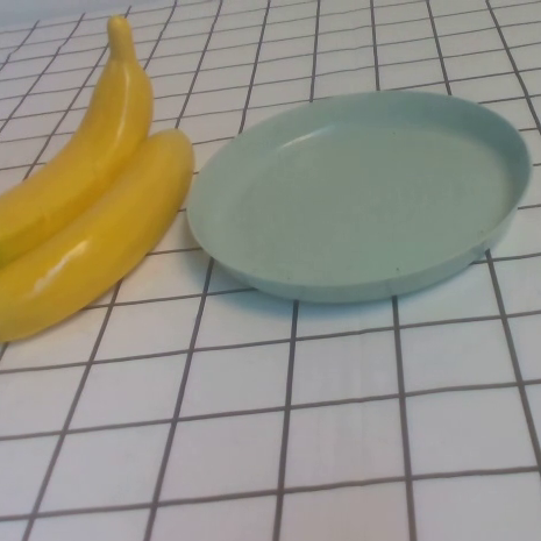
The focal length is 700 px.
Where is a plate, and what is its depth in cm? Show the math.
Position in the image: (364, 197)
Opposite edges: (190, 221), (529, 173)
Apparent size = sqrt((529 - 190)**2 + (221 - 173)**2) = 342 px
Physical size ~ 18.4 cm
Distance from the camera = focal length * physical size / apparent size = 700 * 18.4 / 342 = 37.7 cm
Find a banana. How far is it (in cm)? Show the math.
Position in the image: (55, 279)
Opposite edges: (74, 220), (123, 274)
Apparent size = sqrt((123 - 74)**2 + (274 - 220)**2) = 73 px
Physical size ~ 3.7 cm
Distance from the camera = focal length * physical size / apparent size = 700 * 3.7 / 73 = 35.5 cm
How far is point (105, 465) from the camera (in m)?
0.28
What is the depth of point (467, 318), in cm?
32.1
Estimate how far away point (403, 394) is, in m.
0.29
